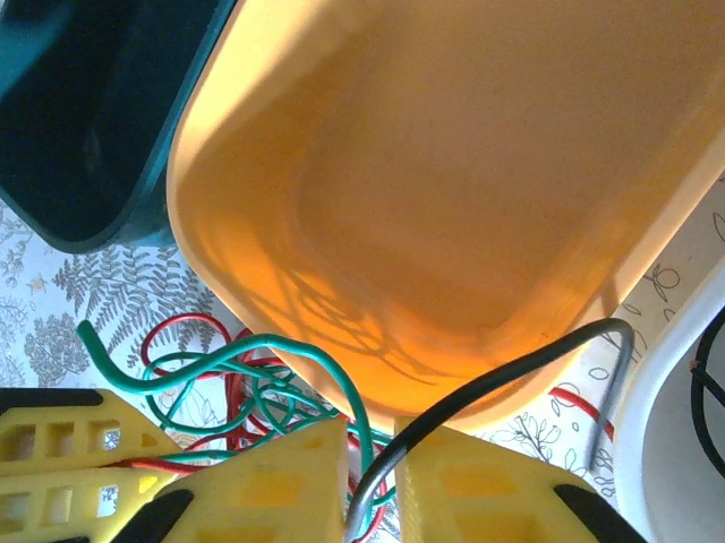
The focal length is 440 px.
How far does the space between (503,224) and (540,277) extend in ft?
0.084

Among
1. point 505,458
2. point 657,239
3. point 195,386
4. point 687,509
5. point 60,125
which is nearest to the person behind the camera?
point 505,458

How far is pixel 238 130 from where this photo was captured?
0.188m

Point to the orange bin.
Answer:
(453, 170)

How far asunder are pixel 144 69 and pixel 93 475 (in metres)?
0.247

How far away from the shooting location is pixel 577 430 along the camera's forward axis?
0.163m

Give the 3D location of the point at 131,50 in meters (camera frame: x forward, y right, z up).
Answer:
(0.286, -0.153, 0.145)

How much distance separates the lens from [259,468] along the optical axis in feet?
0.231

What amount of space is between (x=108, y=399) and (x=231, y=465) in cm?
11.1

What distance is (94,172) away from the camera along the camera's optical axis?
0.940ft

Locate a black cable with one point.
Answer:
[487,390]

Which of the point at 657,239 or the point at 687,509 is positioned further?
the point at 687,509

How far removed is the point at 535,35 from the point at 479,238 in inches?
3.36

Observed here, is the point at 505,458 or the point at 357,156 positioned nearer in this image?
the point at 505,458

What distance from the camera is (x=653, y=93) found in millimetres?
158

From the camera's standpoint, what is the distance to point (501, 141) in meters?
0.181

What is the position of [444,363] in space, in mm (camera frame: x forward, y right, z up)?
(179, 32, -37)

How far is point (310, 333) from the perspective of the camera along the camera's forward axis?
16.1 cm

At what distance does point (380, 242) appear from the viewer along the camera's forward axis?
201 millimetres
